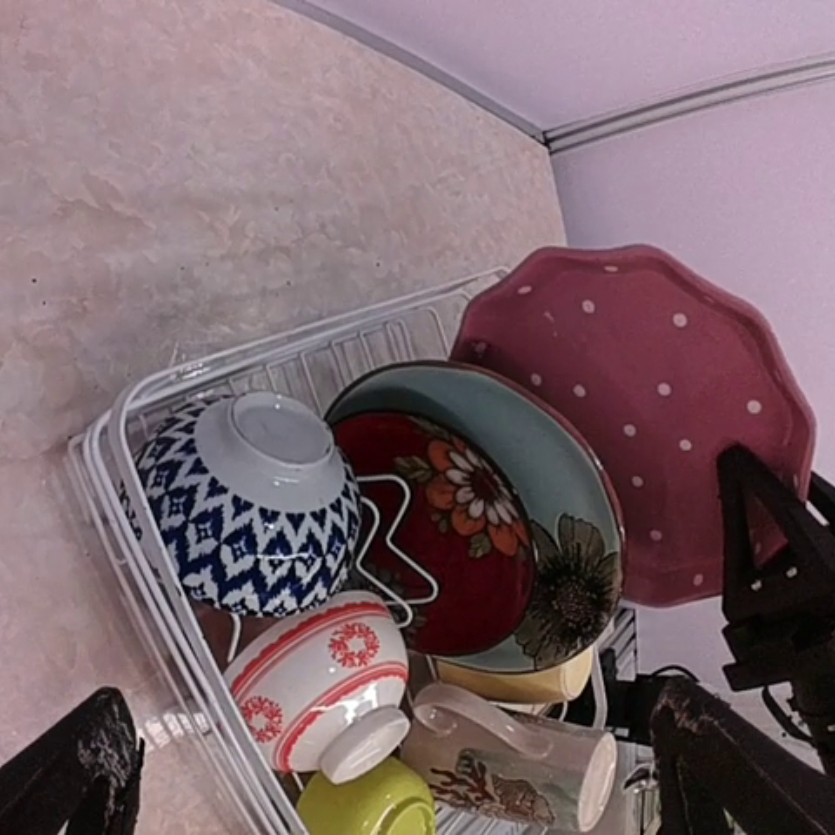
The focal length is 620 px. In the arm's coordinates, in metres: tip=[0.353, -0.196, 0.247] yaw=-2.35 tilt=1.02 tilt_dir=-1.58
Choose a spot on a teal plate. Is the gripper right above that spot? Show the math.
Teal plate: pixel (540, 451)
Where the gripper would land: (7, 592)
Offset right in the image ~ 0.179 m
Offset up in the image ~ 0.066 m
Image right, in the arm's axes = (cos(yaw), sin(yaw)) = (cos(-2.35), sin(-2.35)) = (-0.703, -0.711)
Image up, in the arm's axes = (-sin(yaw), cos(yaw)) = (0.711, -0.703)
Move = offset right * image right + offset up * image up = 0.179 * (-0.703, -0.711) + 0.066 * (0.711, -0.703) = (-0.079, -0.174) m
Target = tip + move = (0.353, -0.196) + (-0.079, -0.174) = (0.274, -0.370) m
Distance to move = sqrt((-0.079)**2 + (-0.174)**2) = 0.191 m
Lined up (within 0.02 m)? 0.191 >= 0.02, so no
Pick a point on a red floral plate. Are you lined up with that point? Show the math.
Red floral plate: pixel (461, 529)
Where the gripper would land: (7, 592)
Offset right in the image ~ 0.183 m
Offset up in the image ~ 0.031 m
Image right, in the arm's axes = (cos(yaw), sin(yaw)) = (cos(-2.35), sin(-2.35)) = (-0.703, -0.711)
Image up, in the arm's axes = (-sin(yaw), cos(yaw)) = (0.711, -0.703)
Move = offset right * image right + offset up * image up = 0.183 * (-0.703, -0.711) + 0.031 * (0.711, -0.703) = (-0.107, -0.152) m
Target = tip + move = (0.353, -0.196) + (-0.107, -0.152) = (0.246, -0.348) m
Distance to move = sqrt((-0.107)**2 + (-0.152)**2) = 0.186 m
Lined up (within 0.02 m)? 0.186 >= 0.02, so no
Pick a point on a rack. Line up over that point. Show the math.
Rack: pixel (310, 360)
Where the gripper would land: (7, 592)
Offset right in the image ~ 0.196 m
Offset up in the image ~ 0.147 m
Image right, in the arm's axes = (cos(yaw), sin(yaw)) = (cos(-2.35), sin(-2.35)) = (-0.703, -0.711)
Image up, in the arm's axes = (-sin(yaw), cos(yaw)) = (0.711, -0.703)
Move = offset right * image right + offset up * image up = 0.196 * (-0.703, -0.711) + 0.147 * (0.711, -0.703) = (-0.033, -0.243) m
Target = tip + move = (0.353, -0.196) + (-0.033, -0.243) = (0.320, -0.439) m
Distance to move = sqrt((-0.033)**2 + (-0.243)**2) = 0.245 m
Lined up already (within 0.02 m)? 0.245 >= 0.02, so no
